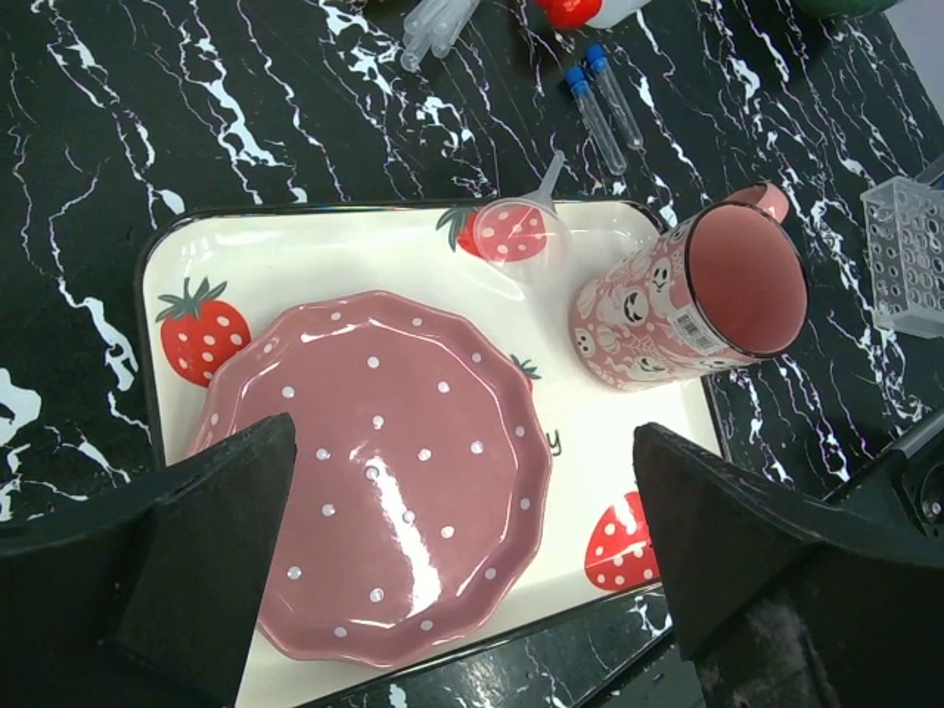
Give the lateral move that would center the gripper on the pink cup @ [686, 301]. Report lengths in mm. 107mm right
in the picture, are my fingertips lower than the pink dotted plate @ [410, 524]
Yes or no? no
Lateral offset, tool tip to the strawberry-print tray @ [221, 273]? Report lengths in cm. 13.9cm left
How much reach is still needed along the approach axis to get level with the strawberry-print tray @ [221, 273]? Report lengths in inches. about 6.3in
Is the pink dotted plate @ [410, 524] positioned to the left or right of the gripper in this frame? left
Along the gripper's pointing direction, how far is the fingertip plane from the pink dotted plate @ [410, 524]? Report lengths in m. about 0.055m
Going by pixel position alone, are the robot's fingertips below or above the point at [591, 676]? above
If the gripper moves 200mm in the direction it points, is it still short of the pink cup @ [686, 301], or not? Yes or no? no
